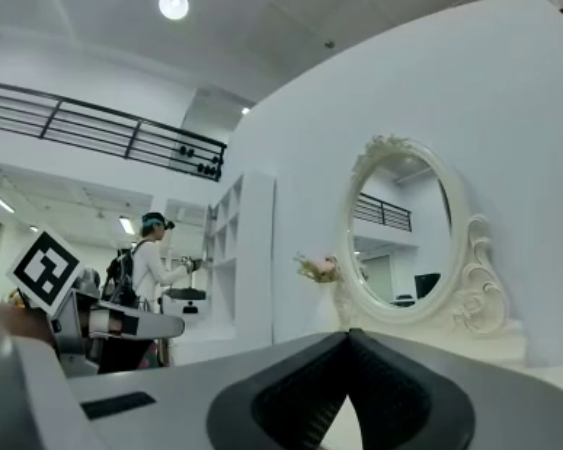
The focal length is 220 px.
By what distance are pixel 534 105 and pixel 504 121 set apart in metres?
0.11

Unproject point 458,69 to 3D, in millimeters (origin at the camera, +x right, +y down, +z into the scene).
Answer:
(611, -597, 530)

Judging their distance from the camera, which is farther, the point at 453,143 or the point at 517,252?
the point at 453,143

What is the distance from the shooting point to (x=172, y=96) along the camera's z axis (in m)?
4.27

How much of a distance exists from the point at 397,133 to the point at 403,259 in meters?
0.47

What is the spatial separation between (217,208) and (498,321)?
2.21 metres

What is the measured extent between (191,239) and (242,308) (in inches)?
121.76

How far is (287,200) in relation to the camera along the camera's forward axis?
1462 mm

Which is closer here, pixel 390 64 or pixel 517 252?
pixel 517 252

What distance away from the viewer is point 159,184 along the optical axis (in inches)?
127.76

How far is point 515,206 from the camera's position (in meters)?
0.36

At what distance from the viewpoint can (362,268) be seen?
0.81 meters

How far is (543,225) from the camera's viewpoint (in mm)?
289

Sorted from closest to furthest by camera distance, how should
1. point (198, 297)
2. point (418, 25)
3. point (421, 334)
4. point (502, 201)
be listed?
point (502, 201) → point (421, 334) → point (418, 25) → point (198, 297)

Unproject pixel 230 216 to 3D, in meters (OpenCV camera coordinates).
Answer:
(-0.383, -0.064, 1.708)

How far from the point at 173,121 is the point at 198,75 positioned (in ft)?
3.71

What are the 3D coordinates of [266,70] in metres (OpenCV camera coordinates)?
(-0.518, -3.537, 4.624)

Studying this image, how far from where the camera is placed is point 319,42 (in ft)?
12.29

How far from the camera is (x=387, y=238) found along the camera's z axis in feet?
2.40

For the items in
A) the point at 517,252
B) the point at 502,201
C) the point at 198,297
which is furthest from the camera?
the point at 198,297

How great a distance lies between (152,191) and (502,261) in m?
3.77

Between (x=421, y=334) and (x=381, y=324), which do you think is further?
(x=381, y=324)

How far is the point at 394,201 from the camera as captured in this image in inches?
28.55
